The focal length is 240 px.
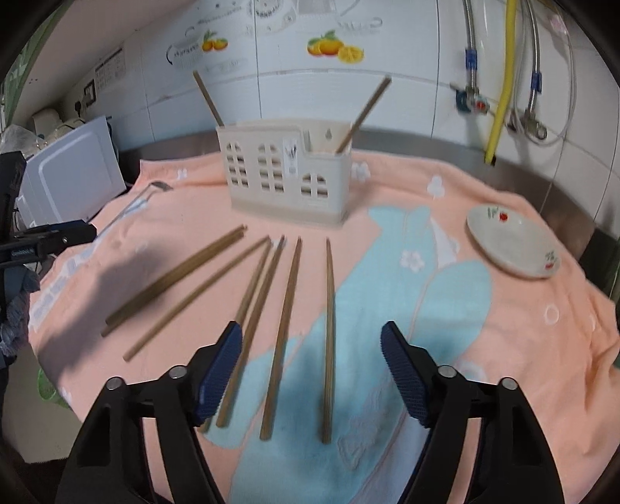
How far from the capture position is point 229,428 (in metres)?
0.15

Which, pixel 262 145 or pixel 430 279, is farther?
pixel 262 145

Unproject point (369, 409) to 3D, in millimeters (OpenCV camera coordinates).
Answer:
(47, 114, 157)

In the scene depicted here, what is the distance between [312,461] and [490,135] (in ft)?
1.76

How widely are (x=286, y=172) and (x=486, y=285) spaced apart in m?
0.30

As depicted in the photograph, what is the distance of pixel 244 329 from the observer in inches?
8.55

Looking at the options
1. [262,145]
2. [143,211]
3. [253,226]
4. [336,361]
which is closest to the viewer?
[336,361]

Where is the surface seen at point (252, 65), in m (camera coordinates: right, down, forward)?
(-0.109, -0.380, 0.332)

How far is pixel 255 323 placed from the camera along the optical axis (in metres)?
0.22

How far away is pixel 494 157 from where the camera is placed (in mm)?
315

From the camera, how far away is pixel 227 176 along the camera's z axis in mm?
347

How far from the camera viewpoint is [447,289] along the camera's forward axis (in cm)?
24.4

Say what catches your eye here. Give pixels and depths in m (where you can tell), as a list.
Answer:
- small white plate (512, 240): 0.291 m
- cream holder (287, 171): 0.294 m
- yellow hose (507, 78)

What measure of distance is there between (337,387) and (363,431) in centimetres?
4.4

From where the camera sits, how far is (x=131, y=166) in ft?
1.71

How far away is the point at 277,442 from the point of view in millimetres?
140

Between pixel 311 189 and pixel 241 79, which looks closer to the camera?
pixel 311 189

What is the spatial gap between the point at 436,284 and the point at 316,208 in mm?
185
